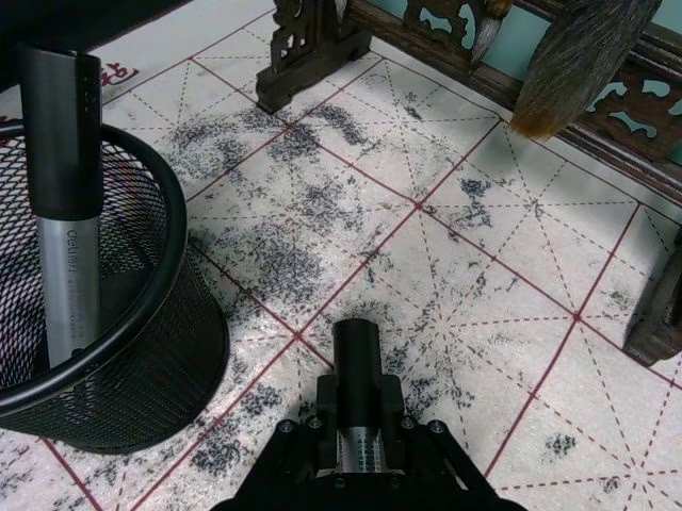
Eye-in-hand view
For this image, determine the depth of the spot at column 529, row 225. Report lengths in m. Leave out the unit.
0.235
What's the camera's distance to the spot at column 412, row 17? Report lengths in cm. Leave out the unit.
21.6
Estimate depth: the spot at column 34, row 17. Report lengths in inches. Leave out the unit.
12.1
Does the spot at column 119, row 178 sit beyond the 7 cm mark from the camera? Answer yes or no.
Yes
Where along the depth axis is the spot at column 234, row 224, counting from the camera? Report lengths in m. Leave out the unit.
0.224
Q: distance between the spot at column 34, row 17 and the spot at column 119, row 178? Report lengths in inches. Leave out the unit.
10.6
